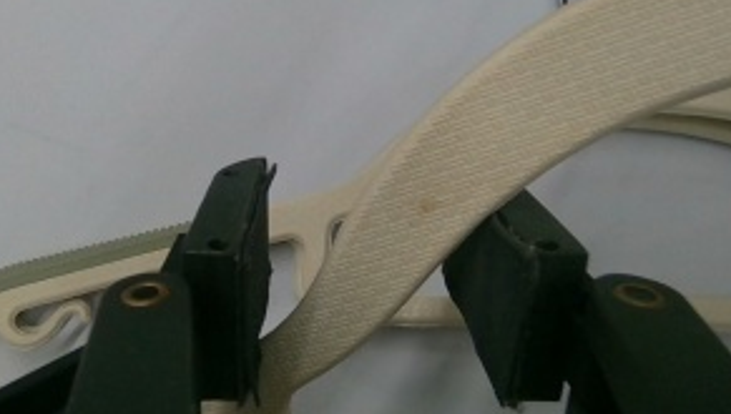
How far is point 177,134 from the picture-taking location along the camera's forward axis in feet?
0.562

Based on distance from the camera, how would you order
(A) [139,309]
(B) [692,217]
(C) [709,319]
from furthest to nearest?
(B) [692,217] > (C) [709,319] > (A) [139,309]

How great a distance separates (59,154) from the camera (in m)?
0.176

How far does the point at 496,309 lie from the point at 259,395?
37 mm

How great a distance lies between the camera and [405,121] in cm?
16.0

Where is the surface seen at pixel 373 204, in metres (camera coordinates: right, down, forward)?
(0.001, 0.000, 0.069)

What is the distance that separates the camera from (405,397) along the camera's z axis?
132mm

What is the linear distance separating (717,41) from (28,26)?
23.0 cm

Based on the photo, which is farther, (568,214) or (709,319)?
(568,214)

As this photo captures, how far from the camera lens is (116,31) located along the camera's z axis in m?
0.194

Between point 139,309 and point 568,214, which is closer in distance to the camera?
point 139,309

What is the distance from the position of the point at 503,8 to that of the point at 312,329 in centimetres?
13.3

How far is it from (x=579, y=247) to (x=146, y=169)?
0.443 feet

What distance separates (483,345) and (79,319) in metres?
0.120

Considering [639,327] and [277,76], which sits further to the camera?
[277,76]

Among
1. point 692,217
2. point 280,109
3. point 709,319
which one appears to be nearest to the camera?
point 709,319

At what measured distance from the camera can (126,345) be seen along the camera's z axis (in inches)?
2.34

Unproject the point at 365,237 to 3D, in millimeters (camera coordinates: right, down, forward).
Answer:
(0, 4, 70)

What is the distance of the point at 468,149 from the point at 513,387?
0.037 m

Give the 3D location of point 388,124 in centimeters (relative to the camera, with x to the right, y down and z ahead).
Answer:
(0.6, -2.4, 16.1)

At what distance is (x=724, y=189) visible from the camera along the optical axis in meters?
0.140

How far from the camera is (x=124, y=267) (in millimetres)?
150

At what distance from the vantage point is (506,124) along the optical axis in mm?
63
